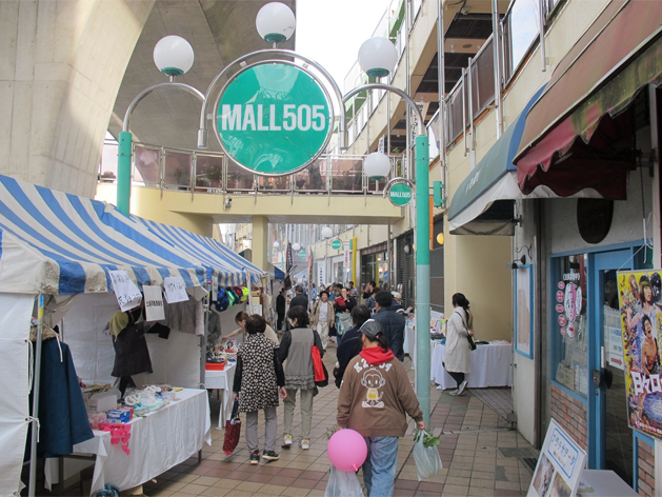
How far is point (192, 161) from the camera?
1612cm

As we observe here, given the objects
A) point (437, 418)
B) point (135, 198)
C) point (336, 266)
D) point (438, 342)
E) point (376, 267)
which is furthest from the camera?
point (336, 266)

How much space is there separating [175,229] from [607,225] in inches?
278

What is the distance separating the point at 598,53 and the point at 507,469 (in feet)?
14.9

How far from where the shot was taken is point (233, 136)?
17.5ft

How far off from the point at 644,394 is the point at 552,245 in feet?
11.1

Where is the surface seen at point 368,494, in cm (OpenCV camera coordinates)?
(32, 206, 428)

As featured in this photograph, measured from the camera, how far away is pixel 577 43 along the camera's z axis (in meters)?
3.82

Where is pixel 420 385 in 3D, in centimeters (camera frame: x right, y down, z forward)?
(107, 163, 608)

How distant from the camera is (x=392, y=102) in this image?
19752 millimetres

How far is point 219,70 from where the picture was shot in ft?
59.8

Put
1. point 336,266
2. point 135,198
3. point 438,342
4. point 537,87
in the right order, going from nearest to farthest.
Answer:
point 537,87
point 438,342
point 135,198
point 336,266

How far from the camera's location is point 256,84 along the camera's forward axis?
17.6ft

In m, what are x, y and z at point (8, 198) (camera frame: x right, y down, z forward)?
(-3.03, -0.47, 4.81)

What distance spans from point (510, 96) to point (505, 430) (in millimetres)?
4793

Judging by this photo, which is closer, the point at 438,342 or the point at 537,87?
the point at 537,87

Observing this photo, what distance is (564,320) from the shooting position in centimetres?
544

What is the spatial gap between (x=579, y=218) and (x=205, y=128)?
435 centimetres

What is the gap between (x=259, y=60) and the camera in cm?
561

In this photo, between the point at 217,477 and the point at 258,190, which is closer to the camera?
the point at 217,477

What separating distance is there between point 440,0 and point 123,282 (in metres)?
10.0

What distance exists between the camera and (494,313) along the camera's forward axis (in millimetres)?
10754

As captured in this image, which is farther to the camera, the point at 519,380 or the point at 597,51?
the point at 519,380
